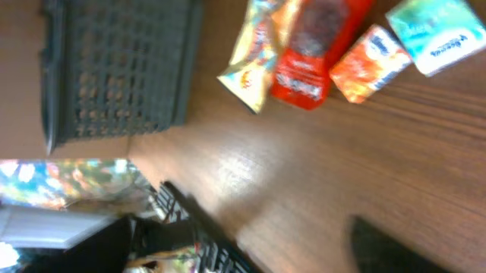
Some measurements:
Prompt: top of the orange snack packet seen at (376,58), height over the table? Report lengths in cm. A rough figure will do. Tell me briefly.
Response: Its top is 3 cm up.

